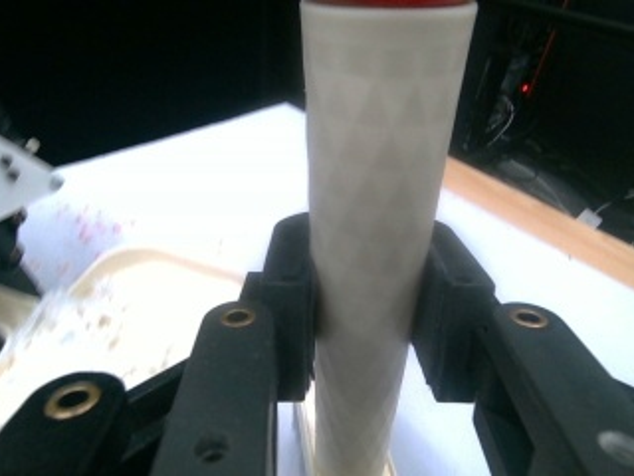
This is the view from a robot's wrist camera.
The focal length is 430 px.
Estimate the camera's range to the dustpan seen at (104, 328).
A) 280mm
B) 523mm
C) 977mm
A)
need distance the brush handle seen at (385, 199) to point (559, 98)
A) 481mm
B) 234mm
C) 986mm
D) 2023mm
D)
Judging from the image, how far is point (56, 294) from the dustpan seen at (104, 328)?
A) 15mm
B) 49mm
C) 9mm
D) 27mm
B)
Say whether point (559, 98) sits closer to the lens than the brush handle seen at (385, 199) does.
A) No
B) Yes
A)
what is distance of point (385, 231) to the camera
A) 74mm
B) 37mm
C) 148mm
A)
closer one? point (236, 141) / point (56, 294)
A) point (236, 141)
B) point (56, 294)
B)
